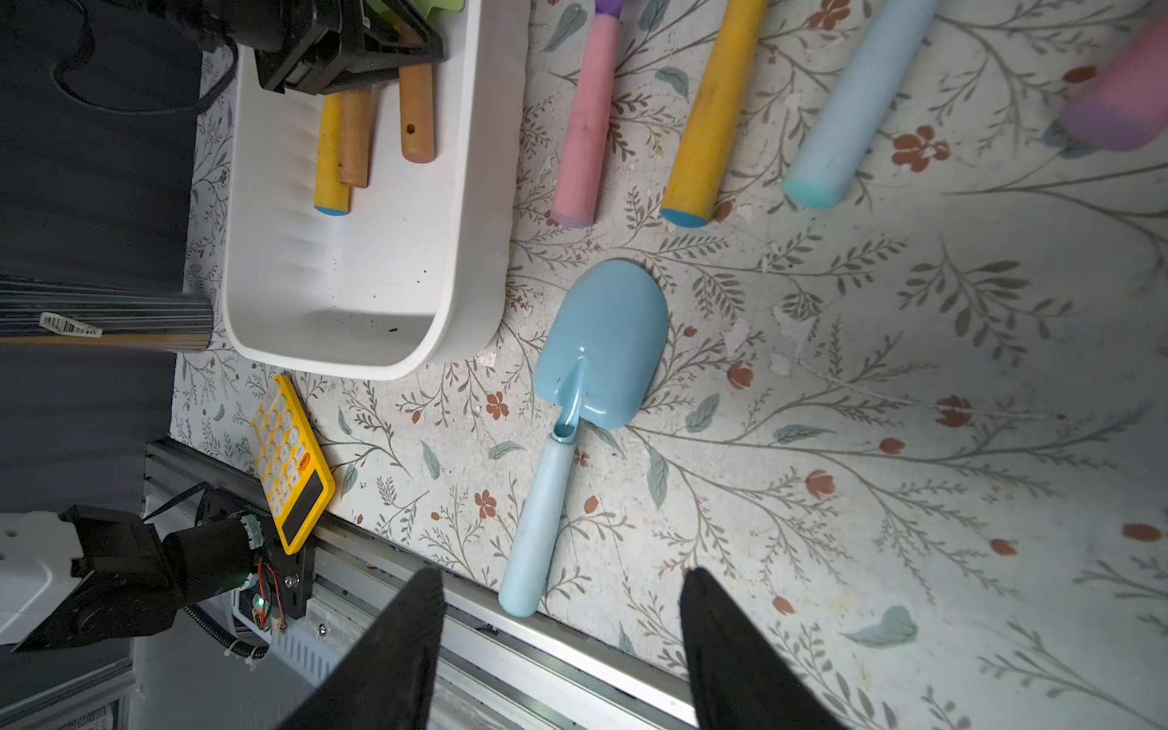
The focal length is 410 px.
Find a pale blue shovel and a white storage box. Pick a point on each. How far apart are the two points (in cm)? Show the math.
Pale blue shovel: pixel (610, 330), depth ≈ 22.6 cm
White storage box: pixel (367, 292), depth ≈ 34.2 cm
Difference in the image plane ≈ 19.3 cm
Depth difference = 34.2 − 22.6 = 11.6 cm
Distance = √(difference in the image plane² + depth difference²) = √(19.3² + 11.6²) = 22.5 cm
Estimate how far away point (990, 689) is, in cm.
16.0
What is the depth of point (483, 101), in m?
0.216
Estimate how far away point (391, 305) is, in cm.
32.7
